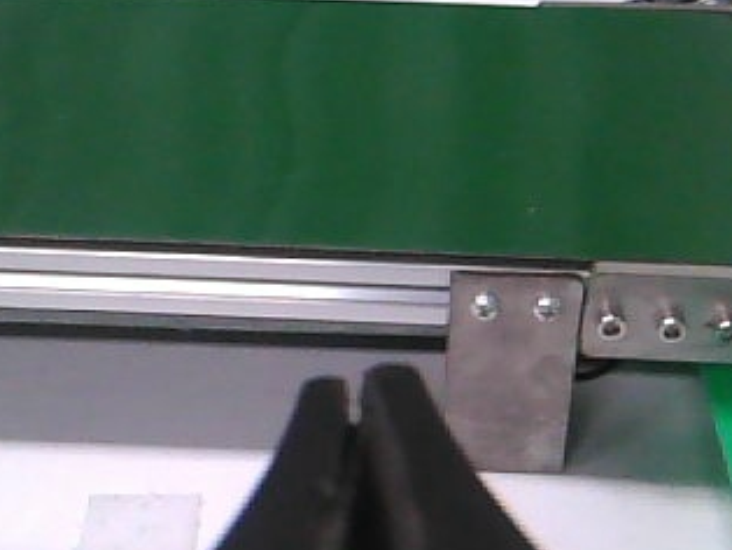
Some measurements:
Question: Give me the difference in range between point (x=54, y=262) and point (x=343, y=434), the first being farther.
Answer: 19.5 cm

